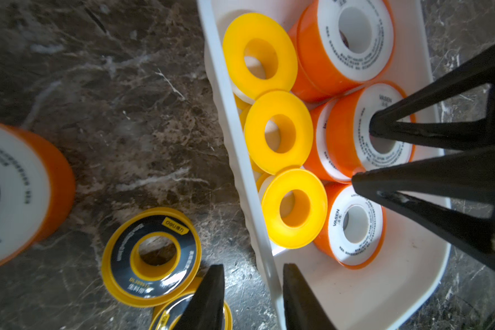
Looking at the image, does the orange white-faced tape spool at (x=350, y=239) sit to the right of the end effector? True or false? True.
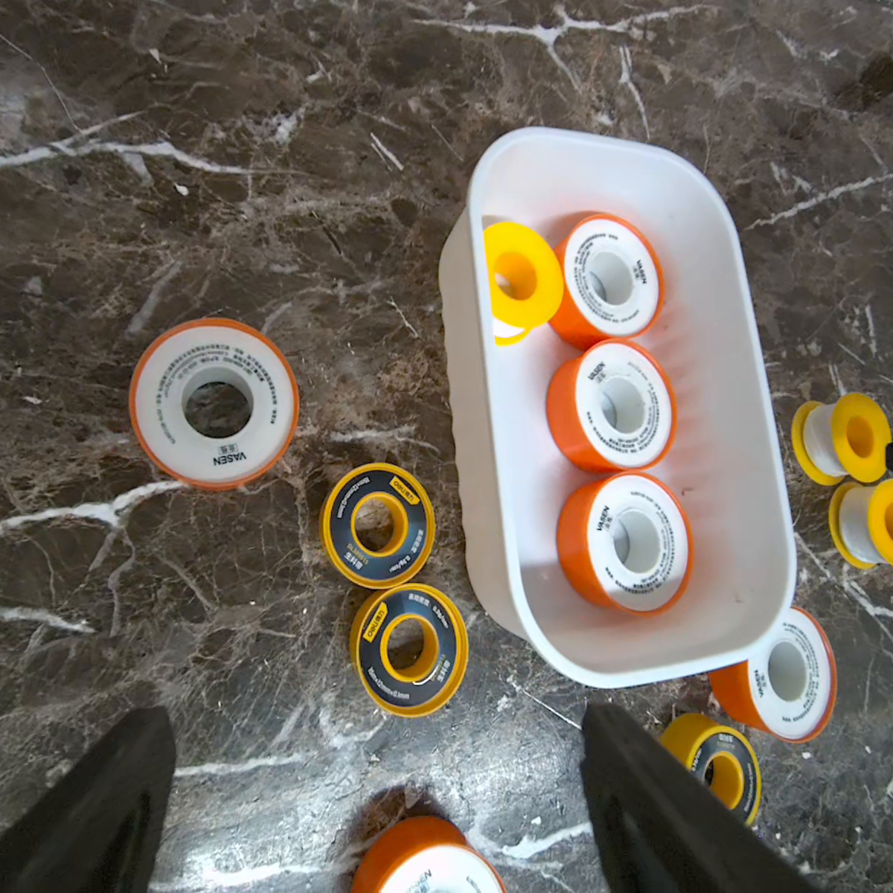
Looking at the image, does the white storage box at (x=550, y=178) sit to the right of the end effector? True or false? True.
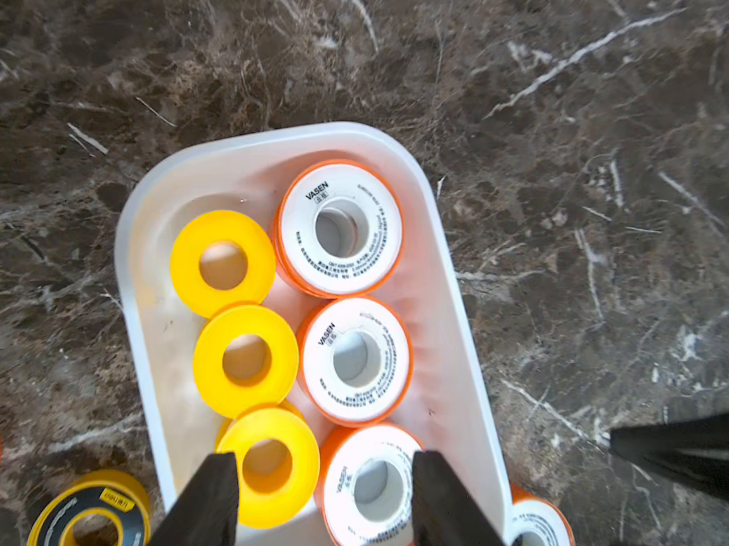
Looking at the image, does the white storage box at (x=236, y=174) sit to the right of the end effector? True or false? False.
